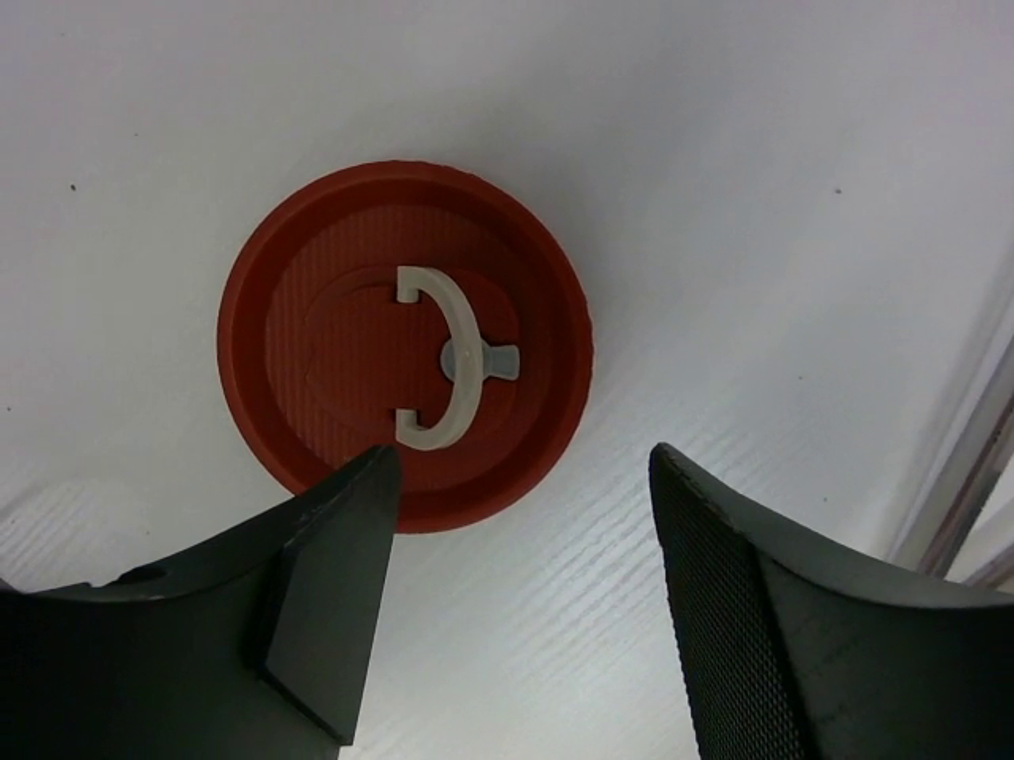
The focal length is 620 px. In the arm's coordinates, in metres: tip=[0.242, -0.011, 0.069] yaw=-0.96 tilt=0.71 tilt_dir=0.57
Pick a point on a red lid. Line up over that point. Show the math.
Red lid: pixel (322, 355)
Where the gripper would land: (516, 421)
Error right in the picture ≈ -0.059 m
Error up in the picture ≈ 0.020 m
Picture right, in the arm's axes = (cos(yaw), sin(yaw)) = (cos(-0.96), sin(-0.96)) = (0.574, -0.819)
Picture up, in the arm's axes = (-sin(yaw), cos(yaw)) = (0.819, 0.574)
Move = error right × picture right + error up × picture up = -0.059 × (0.574, -0.819) + 0.020 × (0.819, 0.574) = (-0.017, 0.060) m
Goal = tip + move = (0.242, -0.011) + (-0.017, 0.060) = (0.225, 0.049) m
Length of the move = √((-0.017)² + 0.060²) = 0.062 m
Lined up before the move (within 0.02 m)? 0.062 ≥ 0.02, so no
